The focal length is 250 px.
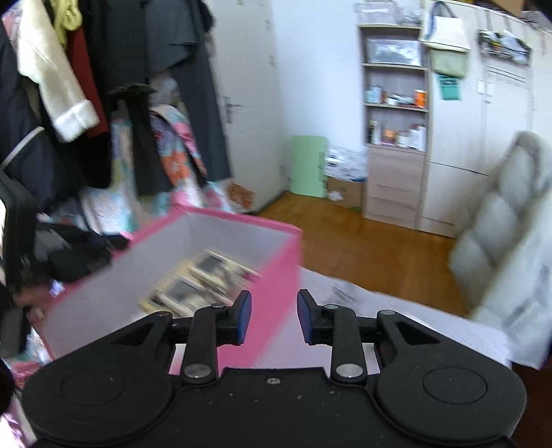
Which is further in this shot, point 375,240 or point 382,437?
point 375,240

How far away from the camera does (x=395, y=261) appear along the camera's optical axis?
1.54 m

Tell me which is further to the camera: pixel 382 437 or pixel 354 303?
pixel 354 303

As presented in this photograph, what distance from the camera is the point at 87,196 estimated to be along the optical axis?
714mm

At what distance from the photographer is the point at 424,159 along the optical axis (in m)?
1.51

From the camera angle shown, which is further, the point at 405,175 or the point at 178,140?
the point at 405,175

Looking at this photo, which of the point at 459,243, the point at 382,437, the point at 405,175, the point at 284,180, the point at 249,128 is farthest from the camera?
the point at 284,180

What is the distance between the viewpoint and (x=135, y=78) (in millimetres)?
694

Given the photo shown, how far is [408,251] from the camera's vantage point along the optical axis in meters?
1.60

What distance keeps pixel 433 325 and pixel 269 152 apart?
2.18m

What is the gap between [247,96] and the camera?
5.864ft

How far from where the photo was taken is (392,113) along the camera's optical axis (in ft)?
5.30

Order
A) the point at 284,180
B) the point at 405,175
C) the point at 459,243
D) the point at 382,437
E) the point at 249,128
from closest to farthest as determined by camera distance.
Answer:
the point at 382,437, the point at 459,243, the point at 405,175, the point at 249,128, the point at 284,180

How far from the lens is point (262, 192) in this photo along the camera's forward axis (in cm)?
228.6

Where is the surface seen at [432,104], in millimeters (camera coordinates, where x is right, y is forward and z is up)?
(1059, 1272, 896)

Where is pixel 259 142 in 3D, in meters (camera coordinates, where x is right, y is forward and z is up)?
(-0.108, 2.064, 0.831)

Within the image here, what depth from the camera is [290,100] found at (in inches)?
84.27

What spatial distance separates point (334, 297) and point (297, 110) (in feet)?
7.32

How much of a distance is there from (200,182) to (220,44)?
44.16 inches

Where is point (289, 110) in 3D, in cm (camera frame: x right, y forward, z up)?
(16.3, 220.5, 122.8)

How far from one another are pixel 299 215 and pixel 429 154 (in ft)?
3.87

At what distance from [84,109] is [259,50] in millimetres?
1852

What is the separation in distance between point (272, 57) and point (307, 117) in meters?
0.68
